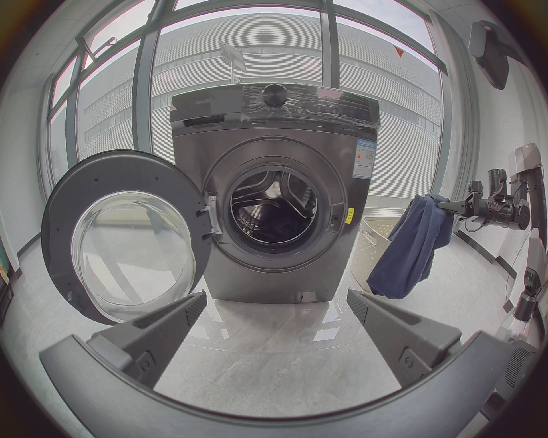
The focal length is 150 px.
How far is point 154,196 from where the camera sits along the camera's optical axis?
0.27 metres

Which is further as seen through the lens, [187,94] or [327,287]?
[327,287]

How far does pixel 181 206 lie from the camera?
1.091 feet

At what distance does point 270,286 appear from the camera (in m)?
0.58

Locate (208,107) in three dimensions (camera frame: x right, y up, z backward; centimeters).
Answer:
(-16.4, 28.2, -30.1)

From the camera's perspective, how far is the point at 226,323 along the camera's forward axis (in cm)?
54.8

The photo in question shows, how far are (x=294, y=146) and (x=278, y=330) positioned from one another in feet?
2.26

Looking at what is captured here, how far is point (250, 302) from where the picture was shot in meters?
0.64

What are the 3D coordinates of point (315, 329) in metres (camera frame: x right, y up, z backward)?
(0.183, -0.481, -0.532)

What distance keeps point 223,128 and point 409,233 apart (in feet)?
1.76

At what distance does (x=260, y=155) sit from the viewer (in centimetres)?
37.3

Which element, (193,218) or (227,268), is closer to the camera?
(193,218)

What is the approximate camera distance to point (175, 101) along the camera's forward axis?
11.42 inches

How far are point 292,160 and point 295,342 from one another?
668 mm

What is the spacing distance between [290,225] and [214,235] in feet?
0.98

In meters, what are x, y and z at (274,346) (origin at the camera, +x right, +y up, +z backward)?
(0.004, -0.507, -0.469)

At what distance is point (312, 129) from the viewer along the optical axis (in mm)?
331

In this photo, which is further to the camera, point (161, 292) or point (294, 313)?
point (294, 313)

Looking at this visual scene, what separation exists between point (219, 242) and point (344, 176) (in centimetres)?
45.3

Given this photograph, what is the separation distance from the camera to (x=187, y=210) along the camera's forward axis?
1.141 feet

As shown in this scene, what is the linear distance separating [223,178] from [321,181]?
281 mm
